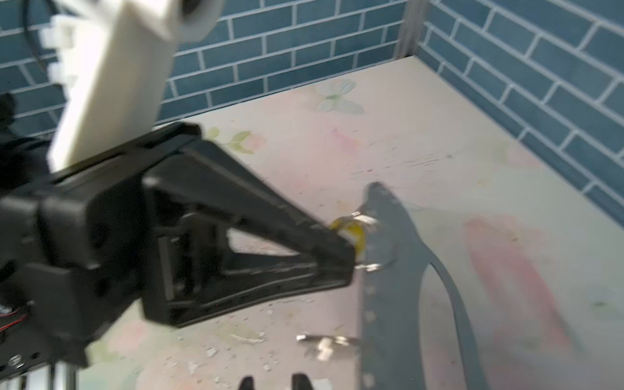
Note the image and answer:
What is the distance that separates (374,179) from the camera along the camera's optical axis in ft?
1.73

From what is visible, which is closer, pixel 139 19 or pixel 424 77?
pixel 139 19

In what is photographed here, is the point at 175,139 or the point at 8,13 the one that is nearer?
the point at 175,139

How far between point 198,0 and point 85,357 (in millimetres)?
109

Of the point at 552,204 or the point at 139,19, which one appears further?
the point at 552,204

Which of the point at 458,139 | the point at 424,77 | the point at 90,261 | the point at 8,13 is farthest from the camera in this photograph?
the point at 424,77

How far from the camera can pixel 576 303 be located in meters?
0.42

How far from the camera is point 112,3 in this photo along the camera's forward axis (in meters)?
0.08

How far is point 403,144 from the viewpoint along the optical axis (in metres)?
0.58

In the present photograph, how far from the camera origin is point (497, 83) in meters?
0.64

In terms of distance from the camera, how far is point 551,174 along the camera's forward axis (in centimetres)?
55.6

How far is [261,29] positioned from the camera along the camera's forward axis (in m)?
0.61

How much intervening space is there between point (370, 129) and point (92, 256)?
552mm

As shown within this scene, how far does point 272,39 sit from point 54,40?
58.1cm

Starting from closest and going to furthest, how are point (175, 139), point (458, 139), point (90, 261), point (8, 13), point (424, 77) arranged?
point (90, 261) → point (175, 139) → point (8, 13) → point (458, 139) → point (424, 77)

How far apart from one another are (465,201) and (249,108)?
394 millimetres

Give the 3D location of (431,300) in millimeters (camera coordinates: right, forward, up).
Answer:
(140, 411, -119)

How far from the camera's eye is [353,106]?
0.64 meters

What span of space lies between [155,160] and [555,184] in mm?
599

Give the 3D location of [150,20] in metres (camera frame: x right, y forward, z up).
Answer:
(-0.046, 0.089, 0.046)

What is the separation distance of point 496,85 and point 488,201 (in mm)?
243

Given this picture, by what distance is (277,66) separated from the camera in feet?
2.23

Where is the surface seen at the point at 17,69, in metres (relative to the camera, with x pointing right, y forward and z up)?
(-0.465, 0.463, 0.185)
